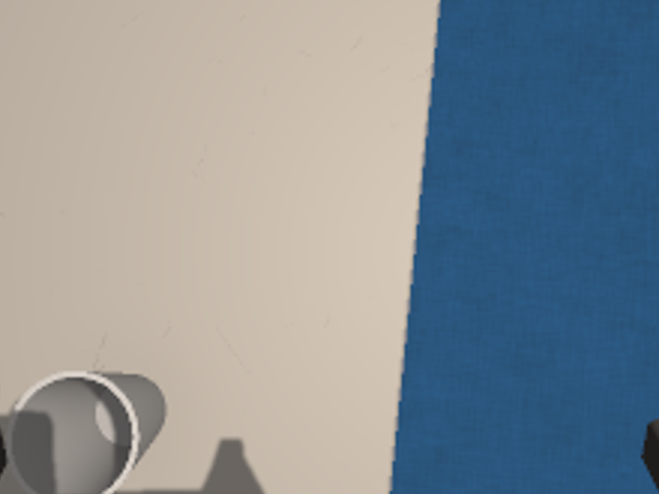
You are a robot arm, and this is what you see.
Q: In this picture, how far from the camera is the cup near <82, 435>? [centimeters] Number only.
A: 49.6
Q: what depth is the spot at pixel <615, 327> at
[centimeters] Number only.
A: 119.6
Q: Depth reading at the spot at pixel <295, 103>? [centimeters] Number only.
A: 54.0
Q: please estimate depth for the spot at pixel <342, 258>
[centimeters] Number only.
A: 53.2
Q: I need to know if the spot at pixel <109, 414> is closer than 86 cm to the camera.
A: yes
